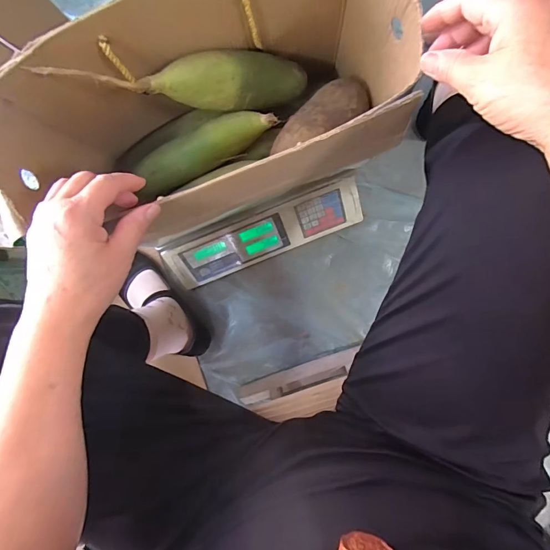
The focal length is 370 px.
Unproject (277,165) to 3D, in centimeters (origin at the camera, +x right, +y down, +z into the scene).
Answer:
(0.2, -9.6, 32.7)

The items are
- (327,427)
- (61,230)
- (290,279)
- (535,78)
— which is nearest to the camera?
(535,78)

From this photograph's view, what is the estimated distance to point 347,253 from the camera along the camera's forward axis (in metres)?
0.670

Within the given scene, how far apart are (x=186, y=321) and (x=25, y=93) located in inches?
14.35

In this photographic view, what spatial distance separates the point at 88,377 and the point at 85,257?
0.189m

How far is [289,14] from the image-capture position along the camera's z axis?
0.388 metres

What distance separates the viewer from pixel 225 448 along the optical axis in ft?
1.210

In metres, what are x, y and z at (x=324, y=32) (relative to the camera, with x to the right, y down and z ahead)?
(0.056, -0.277, 0.430)

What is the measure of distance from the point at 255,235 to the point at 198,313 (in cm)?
18.5

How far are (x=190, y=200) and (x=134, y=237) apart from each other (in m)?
0.061

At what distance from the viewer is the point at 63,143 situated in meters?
0.430

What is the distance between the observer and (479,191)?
267 mm

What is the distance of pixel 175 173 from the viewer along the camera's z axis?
47.5 centimetres

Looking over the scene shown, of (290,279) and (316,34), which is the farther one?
(290,279)

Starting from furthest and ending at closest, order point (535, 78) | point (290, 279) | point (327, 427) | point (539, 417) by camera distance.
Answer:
point (290, 279) > point (327, 427) > point (539, 417) > point (535, 78)

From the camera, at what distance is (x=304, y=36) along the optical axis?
1.403ft

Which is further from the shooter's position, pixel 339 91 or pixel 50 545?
pixel 339 91

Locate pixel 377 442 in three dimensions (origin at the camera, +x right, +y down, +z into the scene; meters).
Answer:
(0.090, 0.148, 0.331)

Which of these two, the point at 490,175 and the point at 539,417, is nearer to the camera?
the point at 490,175

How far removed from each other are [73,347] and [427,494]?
286 millimetres

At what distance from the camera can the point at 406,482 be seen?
0.296 metres

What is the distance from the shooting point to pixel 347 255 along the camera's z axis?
0.670 meters

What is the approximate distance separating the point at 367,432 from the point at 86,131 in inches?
18.22
